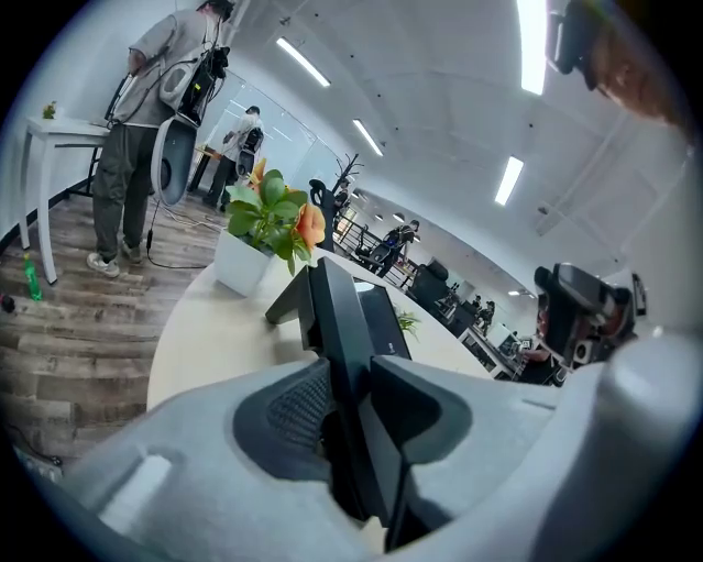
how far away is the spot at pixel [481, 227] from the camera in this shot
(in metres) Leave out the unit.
3.398
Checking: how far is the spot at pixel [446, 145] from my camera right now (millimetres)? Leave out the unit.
2883
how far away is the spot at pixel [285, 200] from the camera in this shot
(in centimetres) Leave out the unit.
14.2
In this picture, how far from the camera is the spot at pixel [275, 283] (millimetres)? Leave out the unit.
261
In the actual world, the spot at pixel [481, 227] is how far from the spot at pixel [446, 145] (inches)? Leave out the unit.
83.5
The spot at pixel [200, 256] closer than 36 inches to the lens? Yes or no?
No.
